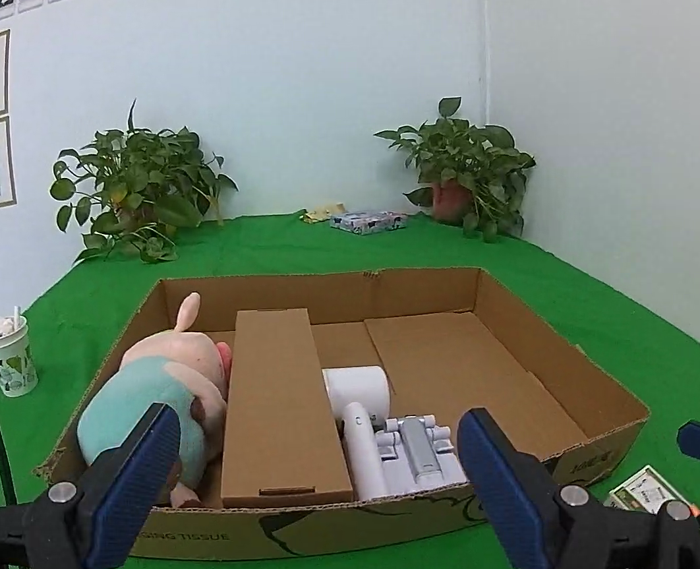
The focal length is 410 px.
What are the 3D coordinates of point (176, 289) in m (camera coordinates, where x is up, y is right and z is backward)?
(-0.005, -0.232, -0.512)

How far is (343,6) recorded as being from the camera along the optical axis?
110.6 centimetres

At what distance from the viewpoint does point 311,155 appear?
49.95 inches

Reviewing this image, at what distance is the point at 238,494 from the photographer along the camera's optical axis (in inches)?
8.48

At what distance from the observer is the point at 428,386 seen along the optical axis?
1.427 ft

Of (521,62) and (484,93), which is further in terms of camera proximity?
(484,93)

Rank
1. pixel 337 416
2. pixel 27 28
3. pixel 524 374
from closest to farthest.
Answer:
1. pixel 337 416
2. pixel 524 374
3. pixel 27 28

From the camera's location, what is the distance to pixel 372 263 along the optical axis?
0.857 meters

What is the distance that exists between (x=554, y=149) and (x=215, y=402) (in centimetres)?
105.2

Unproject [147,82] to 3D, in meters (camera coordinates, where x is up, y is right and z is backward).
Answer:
(0.659, -0.633, -1.081)

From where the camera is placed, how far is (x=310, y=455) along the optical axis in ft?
0.829

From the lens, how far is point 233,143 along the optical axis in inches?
47.54

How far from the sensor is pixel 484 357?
0.492 meters

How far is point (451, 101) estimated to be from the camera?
4.078 ft

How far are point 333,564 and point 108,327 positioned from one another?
1.650 ft

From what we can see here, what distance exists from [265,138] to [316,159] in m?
0.179

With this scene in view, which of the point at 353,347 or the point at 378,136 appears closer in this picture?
the point at 353,347

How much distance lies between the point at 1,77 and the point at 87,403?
1.498 m

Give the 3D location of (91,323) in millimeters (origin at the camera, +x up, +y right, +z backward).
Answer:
(-60, -415, -564)

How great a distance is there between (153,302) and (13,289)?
127.6 centimetres

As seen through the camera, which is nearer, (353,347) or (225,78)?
(353,347)

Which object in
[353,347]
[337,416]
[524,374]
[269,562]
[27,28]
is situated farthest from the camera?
[27,28]

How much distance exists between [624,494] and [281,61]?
1.325 meters
